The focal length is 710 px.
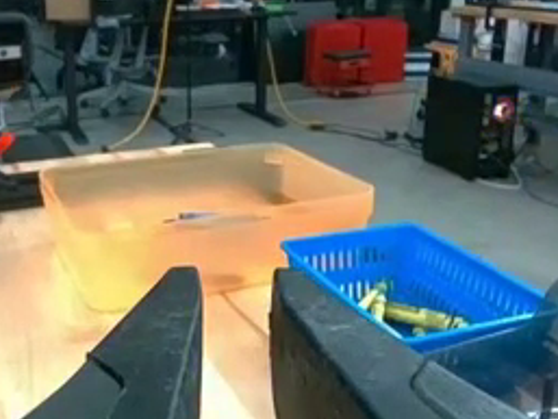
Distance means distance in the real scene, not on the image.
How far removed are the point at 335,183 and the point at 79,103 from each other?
13.513 feet

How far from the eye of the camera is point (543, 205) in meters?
3.30

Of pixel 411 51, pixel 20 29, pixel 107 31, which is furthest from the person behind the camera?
pixel 411 51

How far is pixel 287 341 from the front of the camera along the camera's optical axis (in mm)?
94

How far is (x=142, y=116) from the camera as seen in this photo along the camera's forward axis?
4.49 meters

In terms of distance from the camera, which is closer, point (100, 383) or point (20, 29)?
point (100, 383)

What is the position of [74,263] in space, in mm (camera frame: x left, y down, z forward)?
(156, 41, 527)

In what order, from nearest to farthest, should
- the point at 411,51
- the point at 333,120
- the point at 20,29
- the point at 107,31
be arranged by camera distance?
the point at 20,29 < the point at 107,31 < the point at 333,120 < the point at 411,51

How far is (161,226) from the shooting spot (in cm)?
51.2

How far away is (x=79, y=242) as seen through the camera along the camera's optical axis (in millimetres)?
497

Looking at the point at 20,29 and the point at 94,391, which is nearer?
the point at 94,391

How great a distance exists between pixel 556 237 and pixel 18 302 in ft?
8.95

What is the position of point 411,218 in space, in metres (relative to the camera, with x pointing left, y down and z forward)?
(-0.544, 0.033, 3.099)

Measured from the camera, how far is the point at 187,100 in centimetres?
469.4

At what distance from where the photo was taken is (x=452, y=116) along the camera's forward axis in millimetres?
3654

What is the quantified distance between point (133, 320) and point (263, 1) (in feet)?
16.01

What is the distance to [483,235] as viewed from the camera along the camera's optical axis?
2.94 meters

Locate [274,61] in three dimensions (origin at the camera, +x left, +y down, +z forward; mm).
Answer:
(48, -1123, 5400)

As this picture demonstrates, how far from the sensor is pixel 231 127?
4.42m

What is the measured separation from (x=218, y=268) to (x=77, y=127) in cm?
360.8

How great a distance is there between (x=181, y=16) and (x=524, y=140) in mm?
2053

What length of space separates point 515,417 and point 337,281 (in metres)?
0.46

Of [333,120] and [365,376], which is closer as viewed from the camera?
[365,376]
